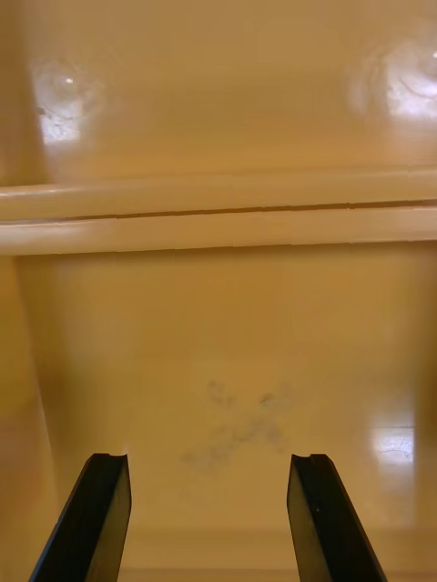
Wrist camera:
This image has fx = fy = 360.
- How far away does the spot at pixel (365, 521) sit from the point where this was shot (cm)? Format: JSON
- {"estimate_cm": 27.4}
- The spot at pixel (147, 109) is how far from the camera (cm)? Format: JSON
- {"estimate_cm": 20.9}
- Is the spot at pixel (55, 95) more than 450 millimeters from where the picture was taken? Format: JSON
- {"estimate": false}
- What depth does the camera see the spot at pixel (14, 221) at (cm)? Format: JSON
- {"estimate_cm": 16.4}
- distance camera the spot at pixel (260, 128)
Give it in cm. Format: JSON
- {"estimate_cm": 20.9}
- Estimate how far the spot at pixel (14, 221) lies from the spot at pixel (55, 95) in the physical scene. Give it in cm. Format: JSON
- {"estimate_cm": 9.4}
